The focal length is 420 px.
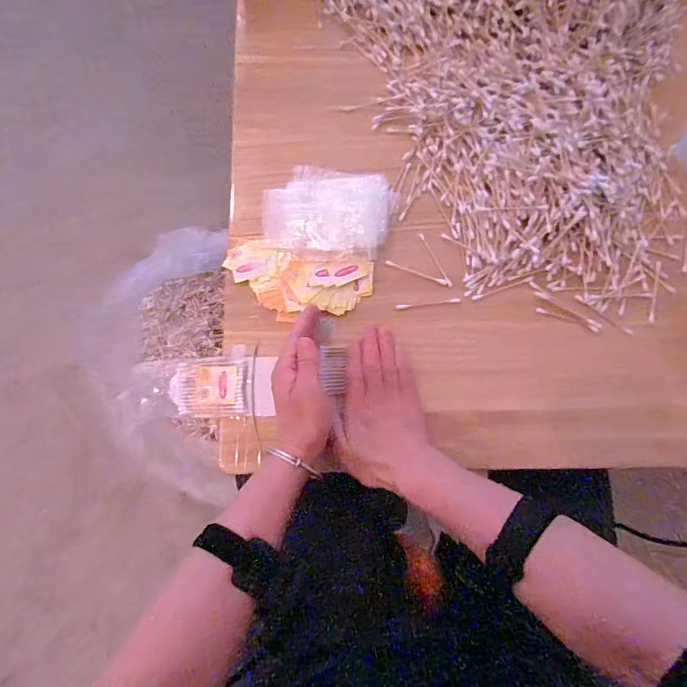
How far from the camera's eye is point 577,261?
1.517 feet

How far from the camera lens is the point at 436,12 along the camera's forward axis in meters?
0.51

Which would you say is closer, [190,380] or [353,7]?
[190,380]

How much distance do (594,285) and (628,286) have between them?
0.116 ft

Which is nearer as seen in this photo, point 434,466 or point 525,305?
point 434,466

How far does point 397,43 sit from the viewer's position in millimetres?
520

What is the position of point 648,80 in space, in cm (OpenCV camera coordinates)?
(35.5, -30.6, 49.2)

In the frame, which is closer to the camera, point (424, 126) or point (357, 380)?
point (357, 380)

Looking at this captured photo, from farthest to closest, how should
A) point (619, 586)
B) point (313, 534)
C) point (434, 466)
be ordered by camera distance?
point (434, 466) > point (313, 534) > point (619, 586)

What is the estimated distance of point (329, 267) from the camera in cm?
46.3

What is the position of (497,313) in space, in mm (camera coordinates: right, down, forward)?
(169, -32, 464)

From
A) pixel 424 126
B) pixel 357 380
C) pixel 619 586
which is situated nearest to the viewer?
pixel 619 586

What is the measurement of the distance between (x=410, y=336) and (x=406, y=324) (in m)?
0.01

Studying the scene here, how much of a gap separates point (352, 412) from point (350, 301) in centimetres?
12.2

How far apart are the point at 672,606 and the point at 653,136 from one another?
0.48 m

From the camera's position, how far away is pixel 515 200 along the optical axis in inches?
18.22

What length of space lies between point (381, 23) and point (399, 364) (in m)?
0.42

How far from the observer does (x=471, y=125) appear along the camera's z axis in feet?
1.58

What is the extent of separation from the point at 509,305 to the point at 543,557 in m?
0.26

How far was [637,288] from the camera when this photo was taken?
0.46 m

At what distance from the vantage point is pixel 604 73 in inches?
18.89

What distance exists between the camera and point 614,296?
1.497 feet

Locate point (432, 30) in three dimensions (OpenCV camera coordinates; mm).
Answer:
(106, -377, 511)
